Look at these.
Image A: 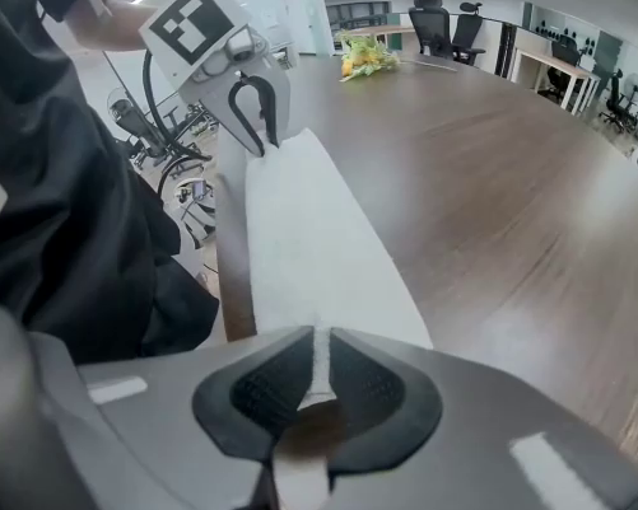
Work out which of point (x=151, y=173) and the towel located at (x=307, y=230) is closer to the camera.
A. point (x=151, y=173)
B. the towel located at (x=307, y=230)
B
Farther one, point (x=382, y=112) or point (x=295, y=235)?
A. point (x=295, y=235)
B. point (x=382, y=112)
B
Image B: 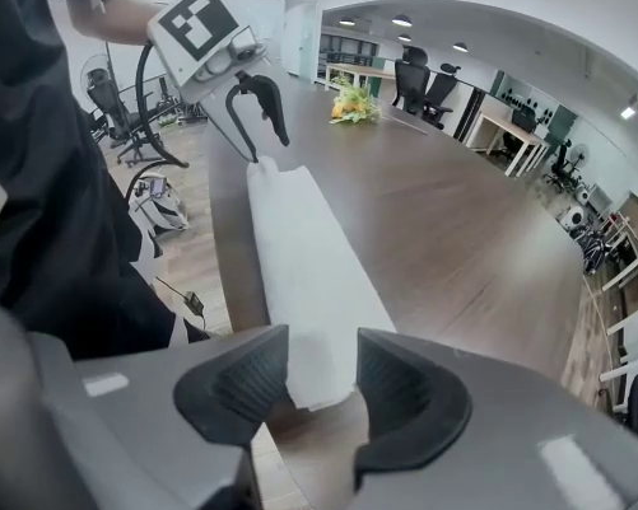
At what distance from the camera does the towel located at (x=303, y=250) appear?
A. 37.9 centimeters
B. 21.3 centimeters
B
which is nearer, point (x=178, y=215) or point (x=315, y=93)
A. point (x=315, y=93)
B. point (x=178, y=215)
A
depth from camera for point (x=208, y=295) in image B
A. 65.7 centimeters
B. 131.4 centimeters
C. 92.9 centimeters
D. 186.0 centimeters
C
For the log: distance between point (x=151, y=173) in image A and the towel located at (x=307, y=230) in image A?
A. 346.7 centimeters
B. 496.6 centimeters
A
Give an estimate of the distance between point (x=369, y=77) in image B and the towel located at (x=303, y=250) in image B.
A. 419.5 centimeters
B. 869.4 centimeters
A
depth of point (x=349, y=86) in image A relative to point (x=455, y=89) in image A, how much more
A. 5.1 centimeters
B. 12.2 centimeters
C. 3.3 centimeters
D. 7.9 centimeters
D
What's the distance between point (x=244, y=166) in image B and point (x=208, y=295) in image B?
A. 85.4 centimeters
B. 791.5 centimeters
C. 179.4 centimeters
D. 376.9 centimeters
A
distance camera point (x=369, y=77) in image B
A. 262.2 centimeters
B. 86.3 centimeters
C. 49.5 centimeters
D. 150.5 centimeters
A
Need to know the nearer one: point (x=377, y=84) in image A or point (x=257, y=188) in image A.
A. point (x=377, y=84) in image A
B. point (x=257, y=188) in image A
B
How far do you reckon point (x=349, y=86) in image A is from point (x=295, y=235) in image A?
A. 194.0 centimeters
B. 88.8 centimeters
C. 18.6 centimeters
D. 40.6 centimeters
D
